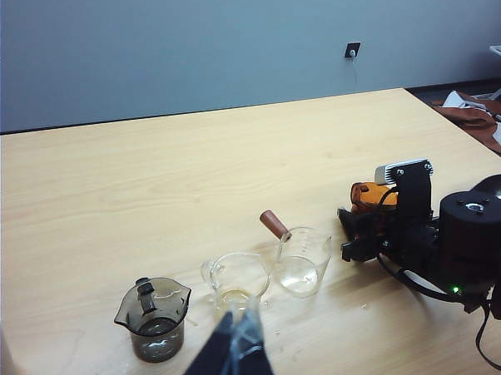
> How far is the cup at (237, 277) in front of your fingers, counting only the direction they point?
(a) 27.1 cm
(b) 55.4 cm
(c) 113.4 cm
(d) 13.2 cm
a
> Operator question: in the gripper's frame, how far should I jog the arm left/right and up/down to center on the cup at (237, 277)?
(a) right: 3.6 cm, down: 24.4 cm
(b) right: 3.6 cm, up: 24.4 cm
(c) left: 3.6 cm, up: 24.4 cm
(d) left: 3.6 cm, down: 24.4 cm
d
